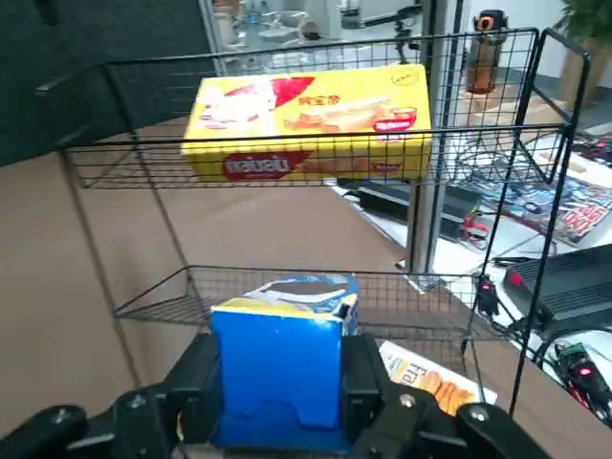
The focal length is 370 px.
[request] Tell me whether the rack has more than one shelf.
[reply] Yes, the rack has more than one shelf.
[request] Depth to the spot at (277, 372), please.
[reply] Roughly 12.3 cm.
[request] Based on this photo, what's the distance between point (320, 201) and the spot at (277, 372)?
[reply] That's roughly 82.2 cm.
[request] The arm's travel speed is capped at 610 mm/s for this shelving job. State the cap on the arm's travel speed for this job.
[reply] The arm's travel speed is capped at 610 mm/s.
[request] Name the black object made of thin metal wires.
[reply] A wire shelf rack.
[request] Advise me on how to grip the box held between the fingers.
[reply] Gently, without crushing its sides.
